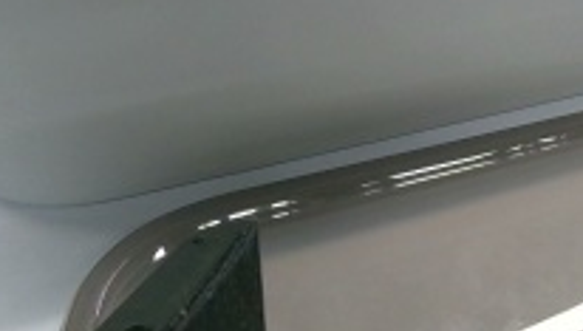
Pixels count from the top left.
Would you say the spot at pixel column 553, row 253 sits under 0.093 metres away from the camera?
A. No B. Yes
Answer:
A. No
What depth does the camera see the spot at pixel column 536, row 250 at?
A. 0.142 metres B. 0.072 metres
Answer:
A. 0.142 metres
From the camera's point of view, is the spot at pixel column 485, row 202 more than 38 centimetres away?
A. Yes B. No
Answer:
B. No
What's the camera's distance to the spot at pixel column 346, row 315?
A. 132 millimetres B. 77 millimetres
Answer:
A. 132 millimetres
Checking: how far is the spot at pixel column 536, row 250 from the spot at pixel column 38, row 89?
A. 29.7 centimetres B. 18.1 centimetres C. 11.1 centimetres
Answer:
C. 11.1 centimetres
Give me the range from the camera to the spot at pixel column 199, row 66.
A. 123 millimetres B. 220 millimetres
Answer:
A. 123 millimetres
